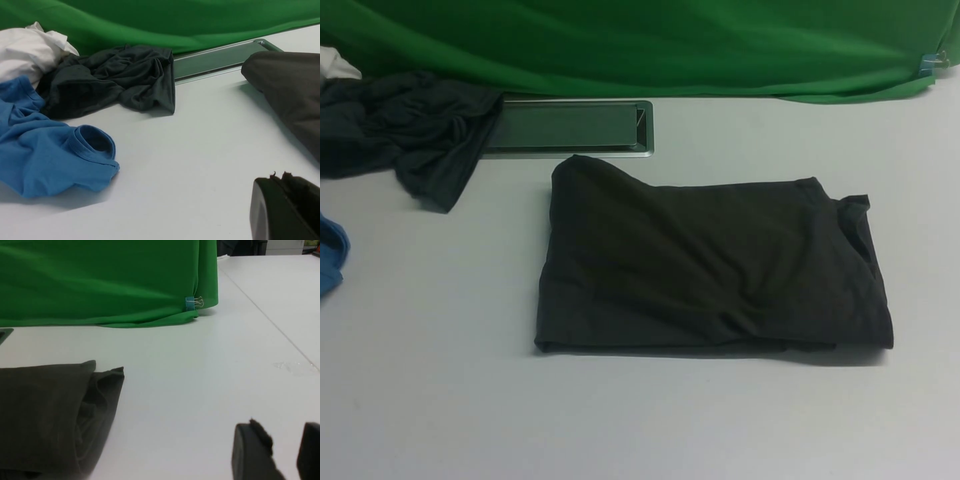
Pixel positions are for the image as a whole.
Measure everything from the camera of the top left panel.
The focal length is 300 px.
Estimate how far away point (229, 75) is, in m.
0.537
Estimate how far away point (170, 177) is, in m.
0.353
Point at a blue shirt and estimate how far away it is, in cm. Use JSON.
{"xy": [32, 146], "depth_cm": 36.3}
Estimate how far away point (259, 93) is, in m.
0.470
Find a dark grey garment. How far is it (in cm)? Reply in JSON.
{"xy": [109, 82], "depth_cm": 50.7}
